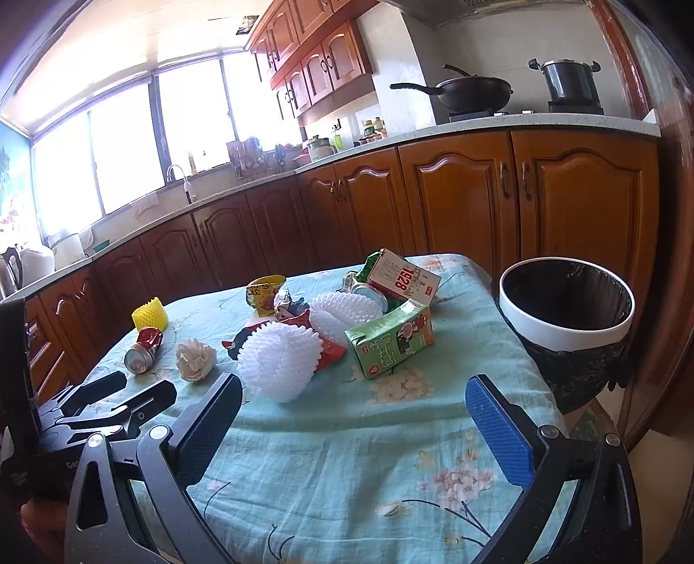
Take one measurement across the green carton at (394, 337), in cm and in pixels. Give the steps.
Actual size ~ 5.1 cm
Edge pixels: (384, 315), (405, 359)
Size in pixels = sqrt((405 - 384)**2 + (359 - 315)**2) = 49 px
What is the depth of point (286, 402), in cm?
24.6
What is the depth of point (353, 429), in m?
0.201
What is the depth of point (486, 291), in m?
0.344
